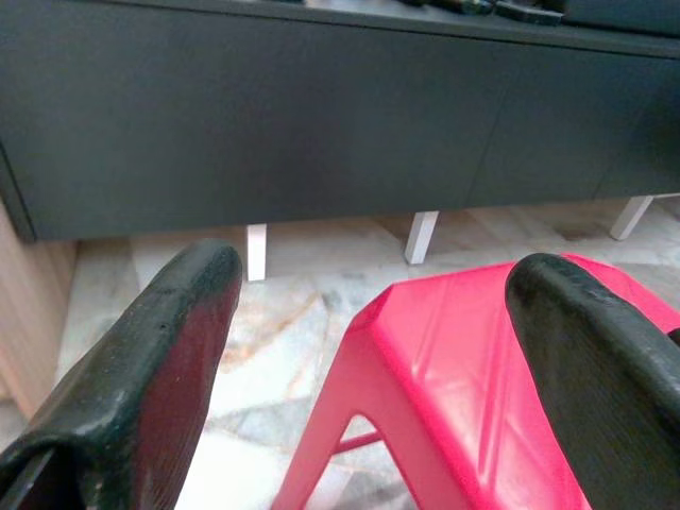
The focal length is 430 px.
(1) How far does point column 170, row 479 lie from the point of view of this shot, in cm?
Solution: approx. 6.7 cm
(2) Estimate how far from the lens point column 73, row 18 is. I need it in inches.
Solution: approx. 19.8 in
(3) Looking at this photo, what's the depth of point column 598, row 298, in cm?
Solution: approx. 7.5 cm
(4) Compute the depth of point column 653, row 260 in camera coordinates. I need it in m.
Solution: approx. 1.294 m
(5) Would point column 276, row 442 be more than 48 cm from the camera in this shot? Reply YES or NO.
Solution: YES
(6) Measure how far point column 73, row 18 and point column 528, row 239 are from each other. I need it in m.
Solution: approx. 1.199 m
